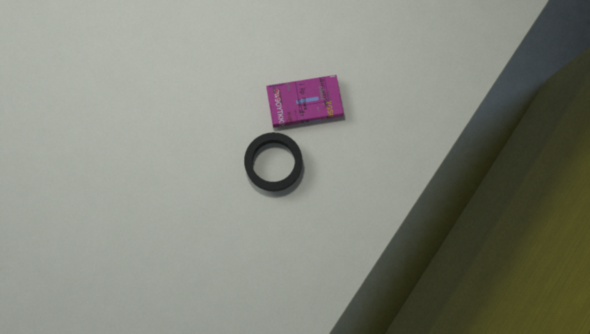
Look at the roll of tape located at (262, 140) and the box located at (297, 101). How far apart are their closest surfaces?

15 mm.

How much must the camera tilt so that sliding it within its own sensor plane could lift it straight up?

78 deg.

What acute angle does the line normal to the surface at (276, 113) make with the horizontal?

90 deg.

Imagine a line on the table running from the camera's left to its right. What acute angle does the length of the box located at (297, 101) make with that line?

10 deg.

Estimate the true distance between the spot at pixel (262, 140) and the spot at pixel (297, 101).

95 mm.

